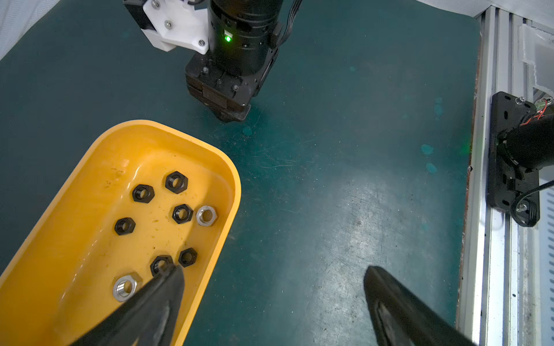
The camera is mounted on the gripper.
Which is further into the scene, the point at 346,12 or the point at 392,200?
The point at 346,12
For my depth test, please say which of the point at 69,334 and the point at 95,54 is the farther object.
The point at 95,54
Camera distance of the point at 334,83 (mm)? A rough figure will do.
317 mm
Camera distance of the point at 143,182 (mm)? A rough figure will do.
253 mm
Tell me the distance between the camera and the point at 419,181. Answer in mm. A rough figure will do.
285 mm
